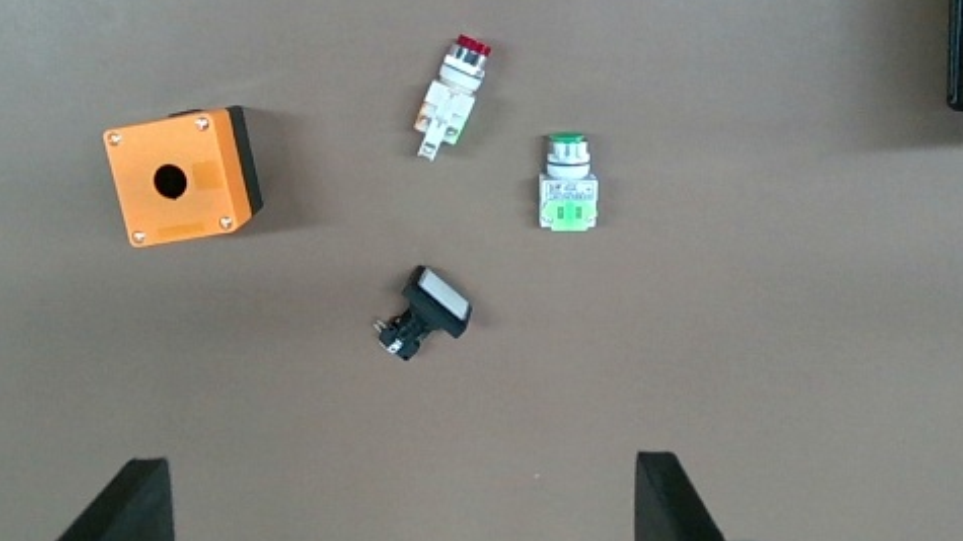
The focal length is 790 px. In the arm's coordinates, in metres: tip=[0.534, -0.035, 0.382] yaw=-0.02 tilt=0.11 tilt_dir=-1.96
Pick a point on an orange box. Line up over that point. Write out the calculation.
Orange box: pixel (183, 173)
Going straight down, the gripper lands at: (465, 160)
Error right in the image ≈ -0.177 m
Error up in the image ≈ 0.003 m
Image right, in the arm's axes = (cos(yaw), sin(yaw)) = (cos(-0.02), sin(-0.02)) = (1.000, -0.020)
Image up, in the arm's axes = (-sin(yaw), cos(yaw)) = (0.020, 1.000)
Move = error right × image right + error up × image up = -0.177 × (1.000, -0.020) + 0.003 × (0.020, 1.000) = (-0.177, 0.007) m
Target = tip + move = (0.534, -0.035) + (-0.177, 0.007) = (0.357, -0.028) m
Distance to move = √((-0.177)² + 0.007²) = 0.177 m
Lined up before the move (within 0.02 m)? 0.177 ≥ 0.02, so no
